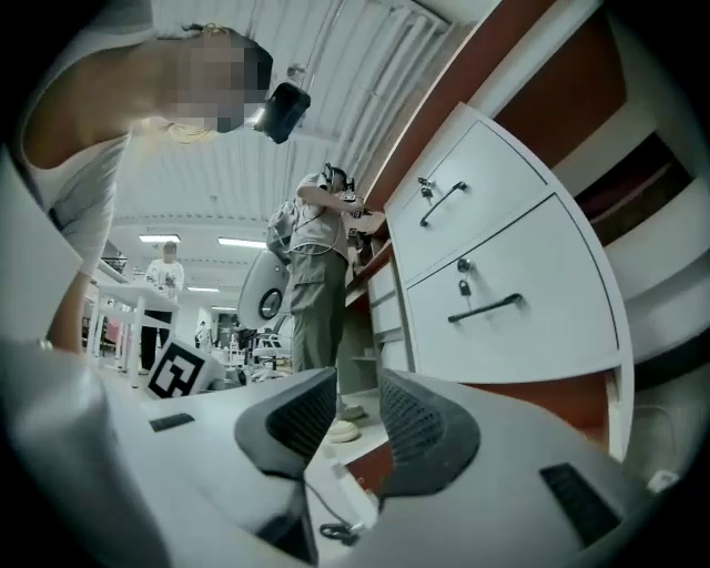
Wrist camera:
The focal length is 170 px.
<question>Tell me how far into the scene the cabinet at column 499, row 277 sits, measured from the camera.</question>
<answer>18 centimeters.</answer>
<question>Tell me how far into the scene the spot at pixel column 255, row 165 sits, measured from the camera.</question>
<answer>198 centimeters.</answer>
<question>Tell me how far into the scene the spot at pixel column 262, row 168 sits, measured from the camera.</question>
<answer>206 centimeters.</answer>
<question>Tell me how far into the scene the spot at pixel column 219, row 301 sits, measured from the camera.</question>
<answer>412 centimeters.</answer>
<question>Tell me how far into the scene the spot at pixel column 256, row 201 sits, measured from the camera.</question>
<answer>262 centimeters.</answer>
<question>Tell me how far into the scene the spot at pixel column 283, row 224 sits, measured from the camera.</question>
<answer>83 centimeters.</answer>
<question>What is the depth value of the spot at pixel column 399, row 316?</question>
<answer>59 centimeters.</answer>
